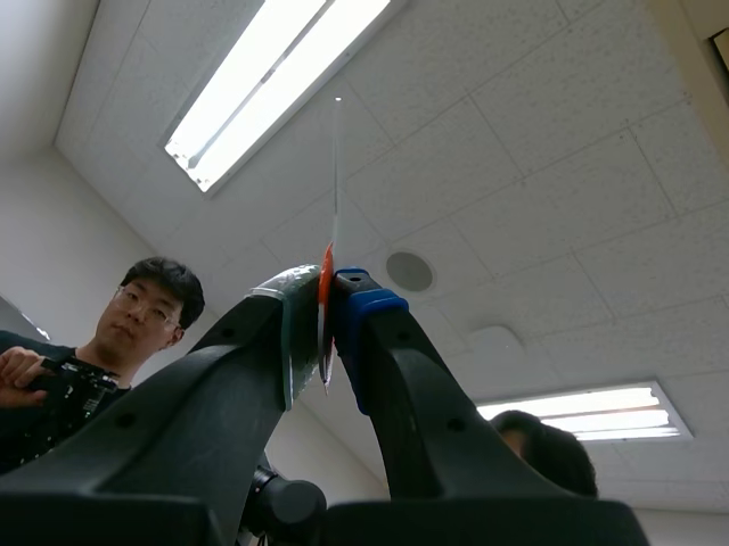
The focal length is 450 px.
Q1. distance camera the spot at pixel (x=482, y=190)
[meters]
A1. 1.300 m

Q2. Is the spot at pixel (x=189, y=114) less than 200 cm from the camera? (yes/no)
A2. yes

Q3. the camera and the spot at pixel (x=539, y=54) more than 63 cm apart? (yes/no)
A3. yes

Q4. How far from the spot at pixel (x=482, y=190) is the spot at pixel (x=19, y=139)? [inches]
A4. 78.8 in

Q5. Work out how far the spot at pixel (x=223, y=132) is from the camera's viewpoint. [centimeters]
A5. 159.6 cm

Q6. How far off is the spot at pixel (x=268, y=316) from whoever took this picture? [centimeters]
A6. 9.3 cm

